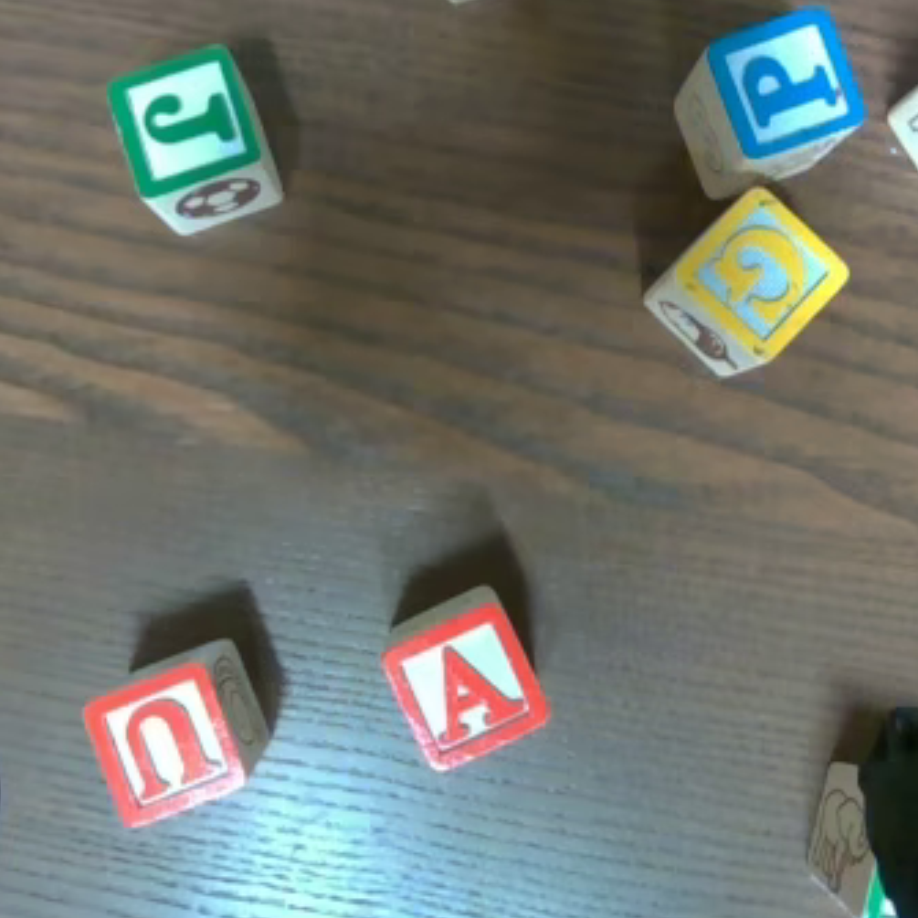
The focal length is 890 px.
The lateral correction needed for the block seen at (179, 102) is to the left.
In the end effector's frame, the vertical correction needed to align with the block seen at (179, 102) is 5.3cm up.
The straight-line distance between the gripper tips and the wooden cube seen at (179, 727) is 12.1cm.
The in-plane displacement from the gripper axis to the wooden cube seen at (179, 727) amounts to 5.3cm to the left and 7.3cm down.
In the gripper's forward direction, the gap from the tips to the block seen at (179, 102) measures 14.8cm.
